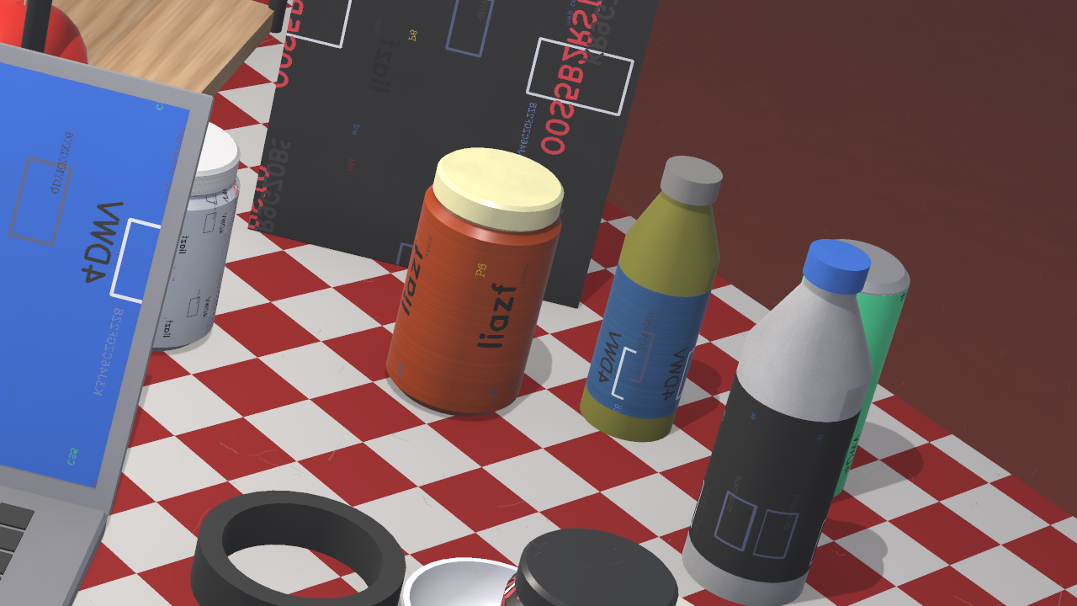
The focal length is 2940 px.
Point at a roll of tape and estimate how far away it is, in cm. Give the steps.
Pixel: (297, 528)
Edges: (196, 548), (400, 548)
Size in pixels = 400 - 196 = 204 px
Physical size ≈ 9.8 cm
Distance from the camera = focal length · physical size / size in pixels = 2940 · 9.8 / 204 = 141.2 cm
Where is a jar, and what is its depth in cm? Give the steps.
Pixel: (475, 282)
Edges: (442, 413), (508, 151)
Size in pixels = √((508 - 442)² + (413 - 151)²) = 270 px
Physical size ≈ 14.0 cm
Distance from the camera = focal length · physical size / size in pixels = 2940 · 14.0 / 270 = 152.4 cm
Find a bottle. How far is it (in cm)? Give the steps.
Pixel: (784, 436)
Edges: (727, 402), (850, 441)
Size in pixels = √((850 - 727)² + (441 - 402)²) = 129 px
Physical size ≈ 6.2 cm
Distance from the camera = focal length · physical size / size in pixels = 2940 · 6.2 / 129 = 141.3 cm
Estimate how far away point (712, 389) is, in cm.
162.9
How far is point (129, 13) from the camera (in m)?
1.85
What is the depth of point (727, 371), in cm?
165.1
